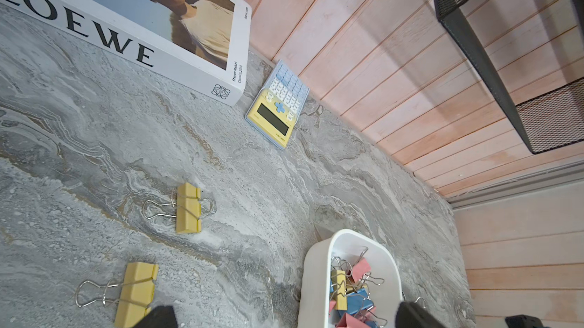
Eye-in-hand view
How far ahead of your fingertips is the unloaded yellow binder clip at <141, 275>, counting only the way the gripper faces, in cm? Round it. Use a full sentence.
The forward offset of the unloaded yellow binder clip at <141, 275> from the gripper's fingertips along the tool axis is 9cm.
Tell me which way, left or right, the TCP should go for the white storage box at <346, 244>. Use a full sentence.
To bring the tool in line with the white storage box at <346, 244>, nudge it right.
Is the unloaded yellow binder clip at <141, 275> leftward or rightward of the gripper? Use a full sentence.
The unloaded yellow binder clip at <141, 275> is positioned to the gripper's left.
Can you tell how far the white storage box at <346, 244> is from the camera, in cm? Round it. Use a full sentence.
Seen from the camera, the white storage box at <346, 244> lies at a depth of 37cm.
